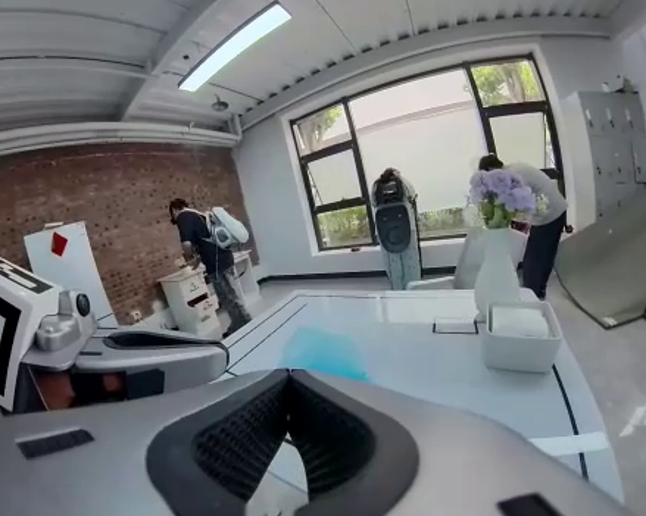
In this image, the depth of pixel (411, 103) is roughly 2.6 m.
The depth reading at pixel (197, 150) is 3.0 m.
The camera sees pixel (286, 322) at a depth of 0.6 m.
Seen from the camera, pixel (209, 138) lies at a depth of 2.9 m.
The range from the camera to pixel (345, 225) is 3.5 m.
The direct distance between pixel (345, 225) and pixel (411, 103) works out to 2.0 m.
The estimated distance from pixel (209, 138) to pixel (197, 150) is 0.3 m.
